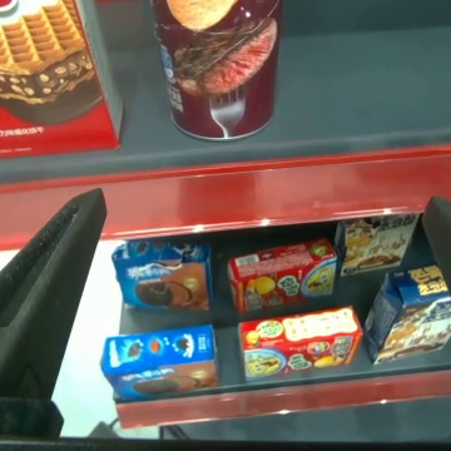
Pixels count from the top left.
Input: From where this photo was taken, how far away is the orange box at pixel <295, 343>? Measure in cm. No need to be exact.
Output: 47
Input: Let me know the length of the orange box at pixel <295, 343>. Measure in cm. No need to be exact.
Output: 14
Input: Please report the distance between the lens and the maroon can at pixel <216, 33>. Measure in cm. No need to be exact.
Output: 19
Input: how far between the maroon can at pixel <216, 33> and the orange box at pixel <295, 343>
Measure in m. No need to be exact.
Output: 0.36
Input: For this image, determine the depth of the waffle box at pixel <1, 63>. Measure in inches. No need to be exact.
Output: 8
